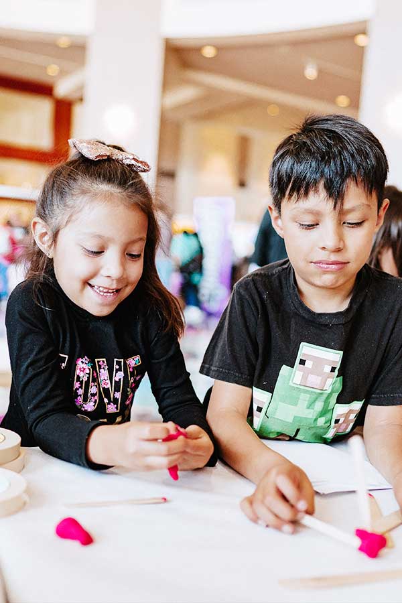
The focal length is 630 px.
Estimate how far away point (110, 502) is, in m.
0.676
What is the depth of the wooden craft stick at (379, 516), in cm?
72.2
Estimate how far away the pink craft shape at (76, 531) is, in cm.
58.3
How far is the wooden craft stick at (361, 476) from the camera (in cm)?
63.4
